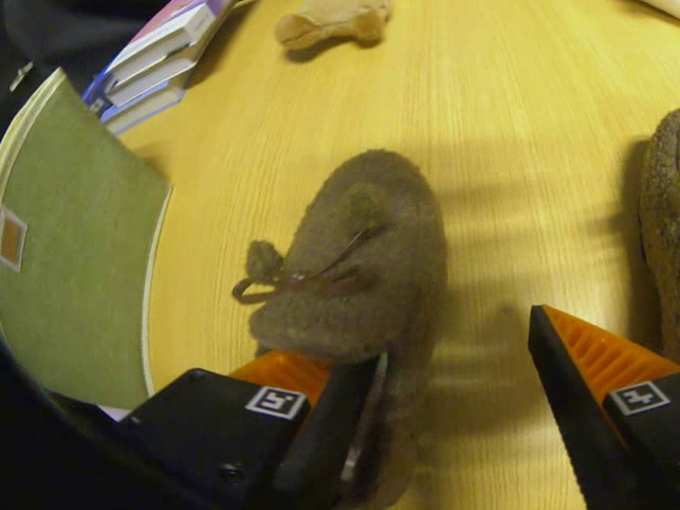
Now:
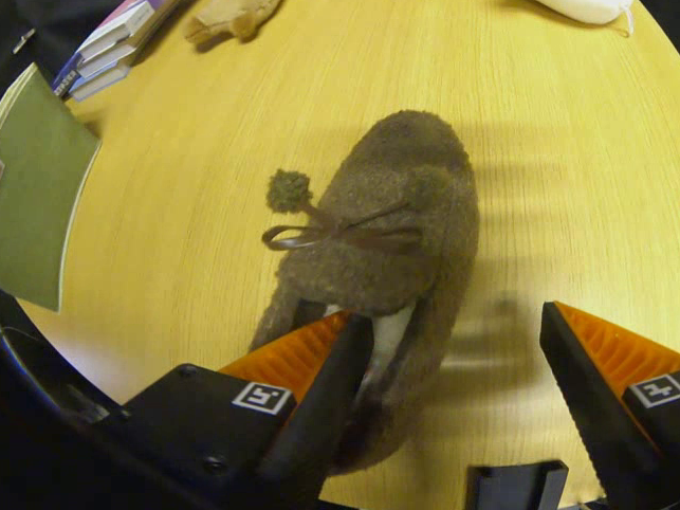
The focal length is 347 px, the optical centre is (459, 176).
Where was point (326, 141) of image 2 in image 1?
[570, 144]
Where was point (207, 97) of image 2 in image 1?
[350, 107]
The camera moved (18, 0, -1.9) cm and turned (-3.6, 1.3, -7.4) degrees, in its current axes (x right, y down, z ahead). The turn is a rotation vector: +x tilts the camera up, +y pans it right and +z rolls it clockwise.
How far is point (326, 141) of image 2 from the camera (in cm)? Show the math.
Same point in image 1: (570, 144)
Lens distortion: too large to triangulate
Depth by eye ≈ 25.4 cm
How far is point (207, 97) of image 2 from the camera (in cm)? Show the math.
Same point in image 1: (350, 107)
Lens distortion: too large to triangulate
Depth by eye ≈ 29.0 cm
